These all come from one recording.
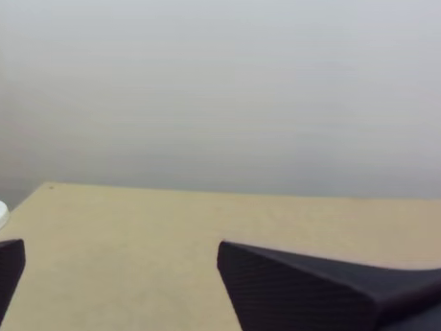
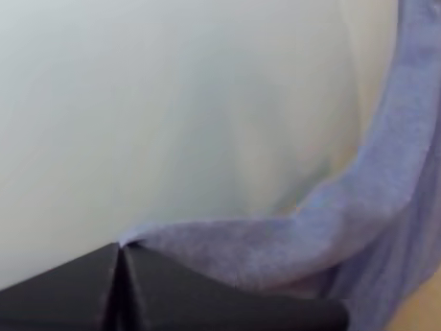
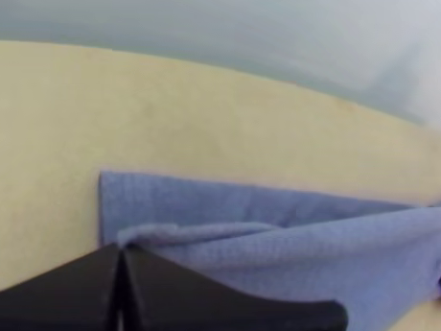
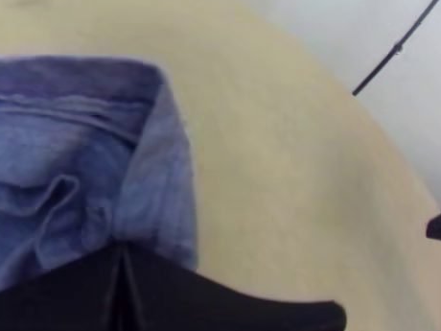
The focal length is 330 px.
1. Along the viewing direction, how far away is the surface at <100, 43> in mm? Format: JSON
{"value_mm": 258}
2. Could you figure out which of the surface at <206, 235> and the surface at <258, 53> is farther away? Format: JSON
{"value": "surface at <258, 53>"}
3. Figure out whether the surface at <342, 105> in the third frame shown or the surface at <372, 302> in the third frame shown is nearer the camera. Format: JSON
{"value": "surface at <372, 302> in the third frame shown"}
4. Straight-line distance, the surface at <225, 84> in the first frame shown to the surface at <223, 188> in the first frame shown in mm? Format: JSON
{"value_mm": 218}
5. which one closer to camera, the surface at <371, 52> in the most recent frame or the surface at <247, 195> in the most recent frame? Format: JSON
{"value": "surface at <247, 195> in the most recent frame"}
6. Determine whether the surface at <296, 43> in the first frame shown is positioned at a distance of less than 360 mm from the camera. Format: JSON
{"value": false}
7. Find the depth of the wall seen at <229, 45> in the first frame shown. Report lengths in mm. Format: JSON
{"value_mm": 627}
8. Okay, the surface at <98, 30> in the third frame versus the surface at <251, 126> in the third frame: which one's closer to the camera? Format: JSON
{"value": "surface at <251, 126> in the third frame"}
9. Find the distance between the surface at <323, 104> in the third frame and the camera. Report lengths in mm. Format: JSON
{"value_mm": 412}
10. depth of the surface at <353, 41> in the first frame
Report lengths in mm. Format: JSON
{"value_mm": 648}
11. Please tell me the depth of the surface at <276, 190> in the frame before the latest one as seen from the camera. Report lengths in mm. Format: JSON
{"value_mm": 278}
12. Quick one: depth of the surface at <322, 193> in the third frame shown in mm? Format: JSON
{"value_mm": 327}
